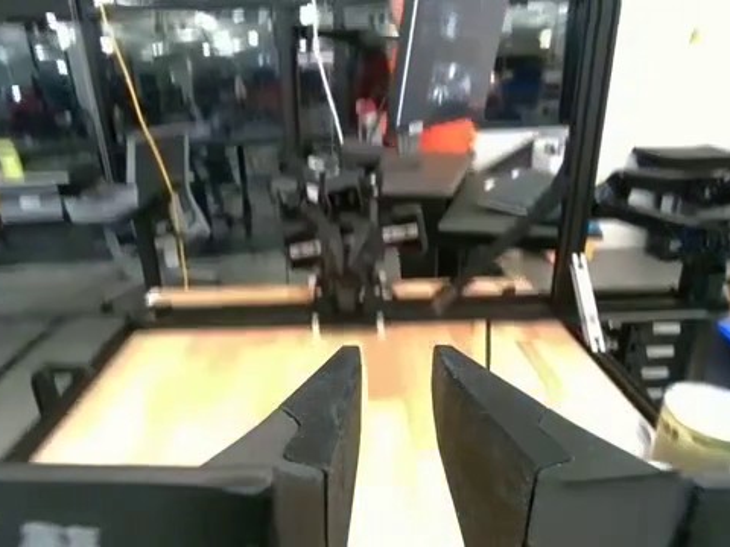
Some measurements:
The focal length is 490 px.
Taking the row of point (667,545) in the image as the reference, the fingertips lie above it.
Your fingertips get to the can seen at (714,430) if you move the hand 25.6 cm right, 17.0 cm down and 20.1 cm forward.
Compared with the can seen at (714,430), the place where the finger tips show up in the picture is higher.
